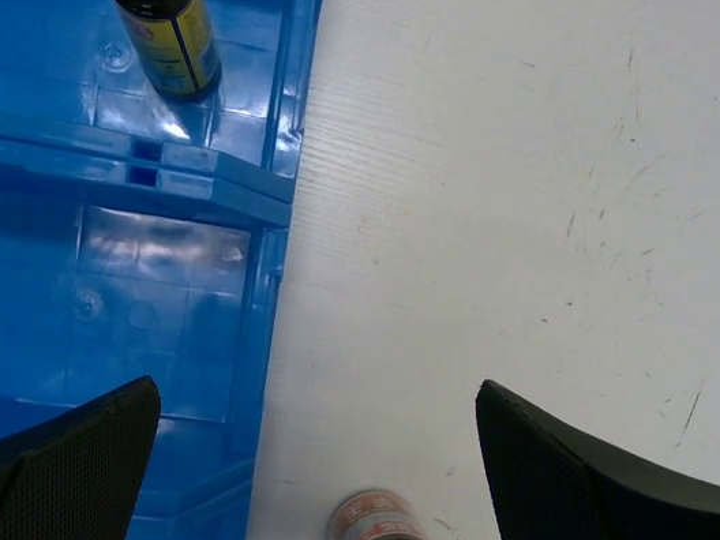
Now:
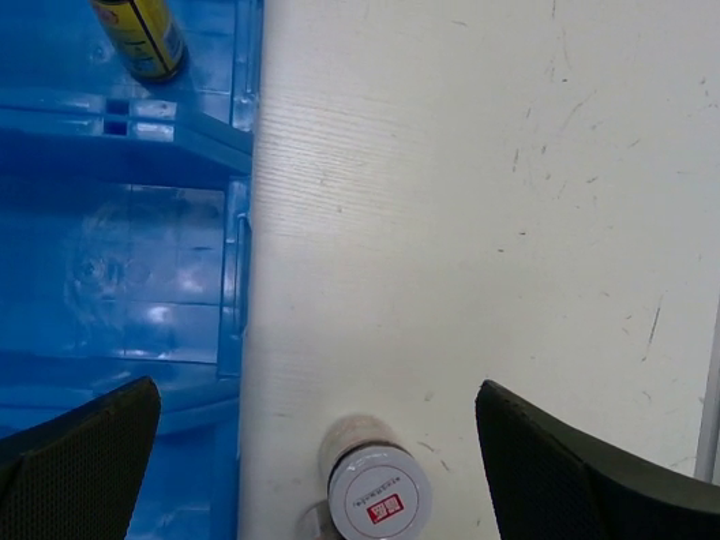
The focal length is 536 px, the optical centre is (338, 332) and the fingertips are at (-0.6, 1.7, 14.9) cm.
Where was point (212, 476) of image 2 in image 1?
out of view
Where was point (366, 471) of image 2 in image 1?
out of view
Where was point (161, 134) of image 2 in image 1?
[197, 187]
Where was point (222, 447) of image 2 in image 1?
[227, 534]
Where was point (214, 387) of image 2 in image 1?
[229, 474]
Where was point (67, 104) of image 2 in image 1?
[86, 144]
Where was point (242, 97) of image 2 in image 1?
[286, 136]
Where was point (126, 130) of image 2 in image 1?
[155, 180]
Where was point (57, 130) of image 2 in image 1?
[72, 172]
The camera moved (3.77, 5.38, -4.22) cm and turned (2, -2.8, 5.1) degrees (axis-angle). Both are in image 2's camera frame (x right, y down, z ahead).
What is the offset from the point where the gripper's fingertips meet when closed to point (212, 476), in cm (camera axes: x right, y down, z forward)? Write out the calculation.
Same point in image 1: out of view, so can't triangulate
Depth ~ 34.3 cm
Right of the camera = (x - centre x) * depth / focal length = (212 - 338) * 34.3 / 536 = -8.1 cm
Down from the camera = (y - centre y) * depth / focal length = (476 - 332) * 34.3 / 536 = 9.2 cm
Offset = (right, down, depth) - fingertips = (-8.1, 9.2, 34.3) - (-0.6, 1.7, 14.9) = (-7.5, 7.5, 19.4) cm
Would the fingertips close on that exact spot? no
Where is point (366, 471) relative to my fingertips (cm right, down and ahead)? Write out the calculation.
Same point in image 1: out of view, so can't triangulate
Depth ~ 31.2 cm
Right of the camera = (x - centre x) * depth / focal length = (366 - 338) * 31.2 / 536 = 1.6 cm
Down from the camera = (y - centre y) * depth / focal length = (471 - 332) * 31.2 / 536 = 8.1 cm
Offset = (right, down, depth) - fingertips = (1.6, 8.1, 31.2) - (-0.6, 1.7, 14.9) = (2.2, 6.4, 16.3) cm
Would the fingertips close on that exact spot? no
